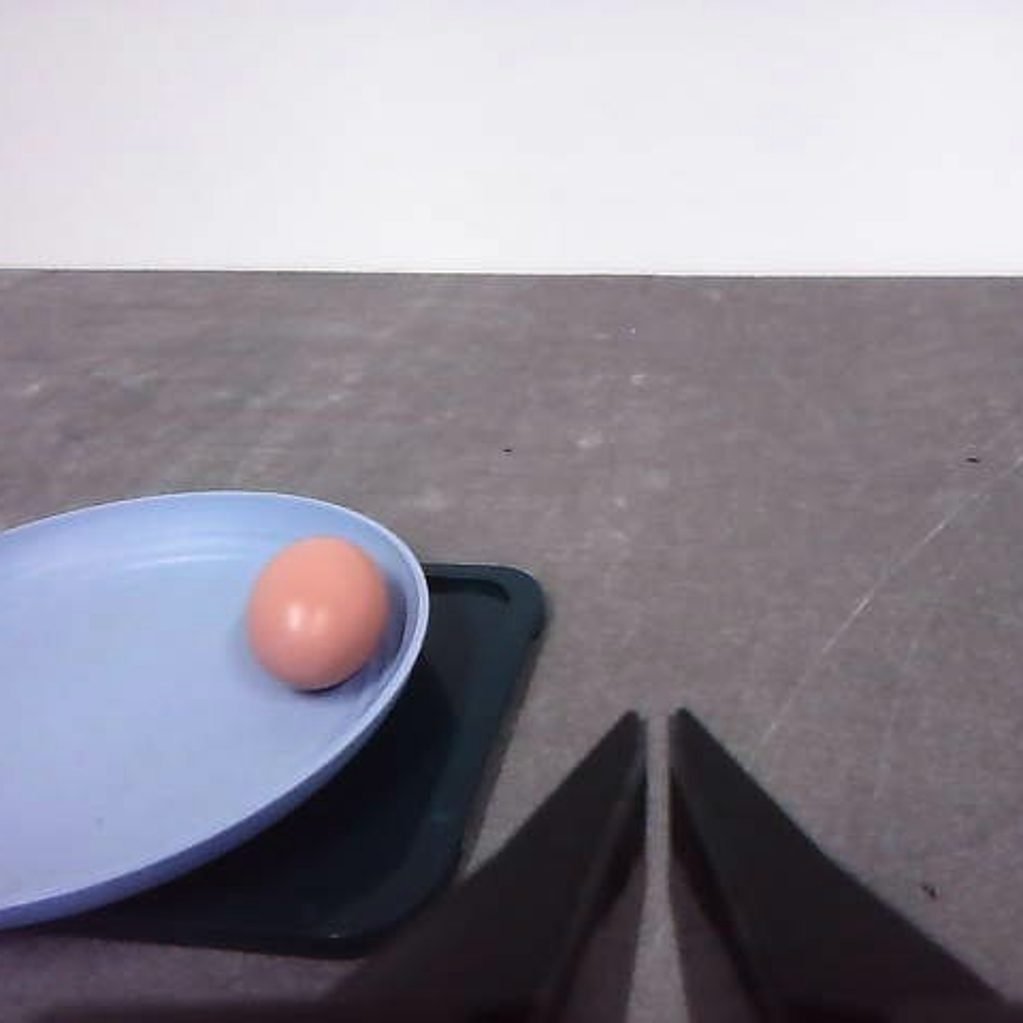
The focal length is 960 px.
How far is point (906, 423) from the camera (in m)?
0.492
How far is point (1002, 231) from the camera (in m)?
0.672
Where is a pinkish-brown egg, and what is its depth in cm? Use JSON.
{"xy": [320, 595], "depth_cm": 29.7}
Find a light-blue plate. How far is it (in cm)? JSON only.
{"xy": [131, 744], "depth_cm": 29.4}
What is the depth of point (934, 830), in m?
0.271
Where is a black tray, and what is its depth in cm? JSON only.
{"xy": [325, 883], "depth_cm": 25.5}
